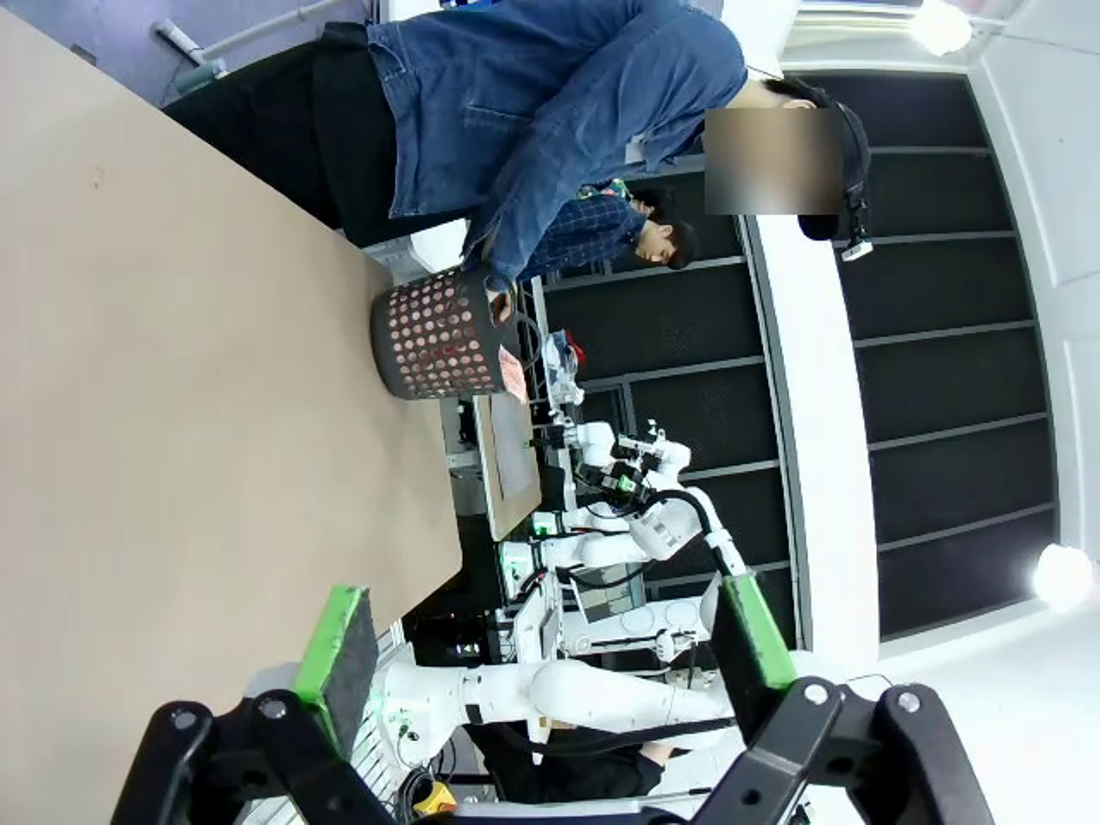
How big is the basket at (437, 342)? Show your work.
Physical size ≈ 20.3 cm
Opposite edges: (443, 272), (443, 396)
Apparent size = 396 - 272 = 124 px
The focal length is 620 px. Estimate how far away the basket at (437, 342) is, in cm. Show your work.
Distance from the camera = focal length · physical size / apparent size = 620 · 20.3 / 124 = 101.5 cm
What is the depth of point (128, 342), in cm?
42.2
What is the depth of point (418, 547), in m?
1.039
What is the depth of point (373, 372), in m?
0.966
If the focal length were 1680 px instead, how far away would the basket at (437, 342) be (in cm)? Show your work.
Distance from the camera = focal length · physical size / apparent size = 1680 · 20.3 / 124 = 275.0 cm
